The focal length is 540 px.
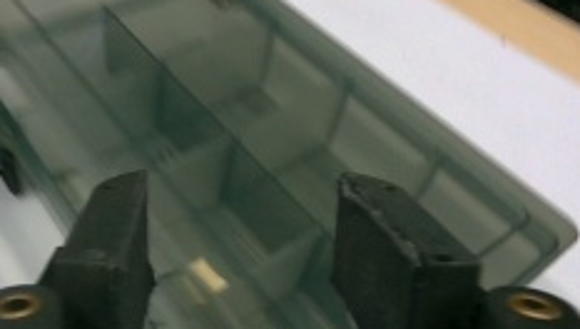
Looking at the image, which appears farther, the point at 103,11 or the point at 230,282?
the point at 103,11

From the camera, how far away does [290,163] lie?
24.8 centimetres

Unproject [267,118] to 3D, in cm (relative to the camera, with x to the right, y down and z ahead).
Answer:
(-0.9, -1.8, 21.2)

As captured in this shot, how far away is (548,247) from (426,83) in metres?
0.141

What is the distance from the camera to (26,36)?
215 mm

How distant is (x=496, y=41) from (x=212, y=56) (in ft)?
0.629

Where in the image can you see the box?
(232, 110)

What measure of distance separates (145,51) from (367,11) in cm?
17.6

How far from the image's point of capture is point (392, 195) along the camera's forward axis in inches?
3.84

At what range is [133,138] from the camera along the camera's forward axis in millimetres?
237

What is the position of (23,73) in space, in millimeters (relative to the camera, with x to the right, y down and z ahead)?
(-113, -39, 216)

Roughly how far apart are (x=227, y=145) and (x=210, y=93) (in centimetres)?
6.6

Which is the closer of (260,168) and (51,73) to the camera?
(260,168)

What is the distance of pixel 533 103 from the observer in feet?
1.039

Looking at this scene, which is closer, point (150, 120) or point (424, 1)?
point (150, 120)

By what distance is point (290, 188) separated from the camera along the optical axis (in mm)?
241

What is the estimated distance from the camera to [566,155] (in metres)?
0.292

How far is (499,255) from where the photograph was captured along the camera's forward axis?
0.650 ft
